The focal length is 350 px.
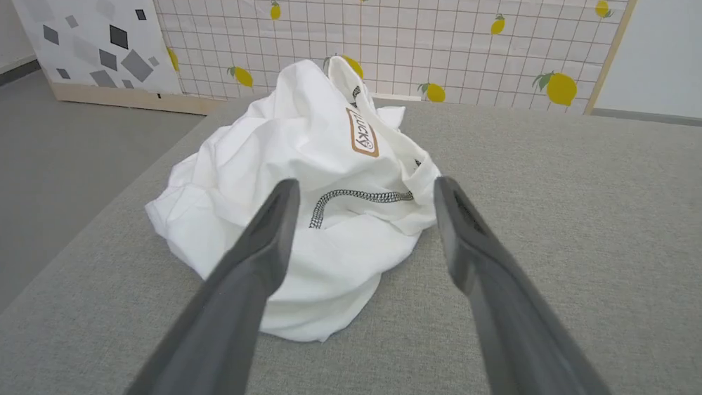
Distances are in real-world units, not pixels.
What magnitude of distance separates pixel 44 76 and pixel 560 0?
2026 mm

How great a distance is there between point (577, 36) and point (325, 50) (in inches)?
25.62

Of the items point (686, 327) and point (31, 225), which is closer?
point (686, 327)

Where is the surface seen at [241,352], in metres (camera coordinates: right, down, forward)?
(-0.021, 0.030, 0.069)

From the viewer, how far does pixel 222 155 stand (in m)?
0.23

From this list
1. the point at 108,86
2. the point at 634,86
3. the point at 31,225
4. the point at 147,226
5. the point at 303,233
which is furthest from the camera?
the point at 108,86

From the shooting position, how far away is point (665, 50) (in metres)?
0.92

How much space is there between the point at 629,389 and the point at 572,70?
2.923 feet

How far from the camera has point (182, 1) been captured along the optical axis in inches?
35.85

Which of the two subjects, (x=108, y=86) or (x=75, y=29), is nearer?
(x=75, y=29)

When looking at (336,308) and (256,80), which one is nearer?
(336,308)

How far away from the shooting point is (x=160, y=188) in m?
0.35

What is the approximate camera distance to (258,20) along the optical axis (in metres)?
0.91

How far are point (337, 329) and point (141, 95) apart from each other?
124.8 cm

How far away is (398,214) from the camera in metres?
0.25

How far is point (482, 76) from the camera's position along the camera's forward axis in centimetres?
90.2

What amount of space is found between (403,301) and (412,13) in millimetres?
810

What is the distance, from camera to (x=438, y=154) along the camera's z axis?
358 millimetres

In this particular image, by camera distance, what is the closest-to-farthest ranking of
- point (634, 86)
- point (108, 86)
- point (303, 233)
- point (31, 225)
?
point (303, 233) < point (31, 225) < point (634, 86) < point (108, 86)

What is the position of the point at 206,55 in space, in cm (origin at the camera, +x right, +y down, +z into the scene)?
(-43.9, -43.2, 100.7)

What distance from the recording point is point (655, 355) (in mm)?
207

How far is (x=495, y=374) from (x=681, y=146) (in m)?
0.49

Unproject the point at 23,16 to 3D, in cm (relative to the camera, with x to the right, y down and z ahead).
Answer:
(-106.3, -58.1, 102.0)
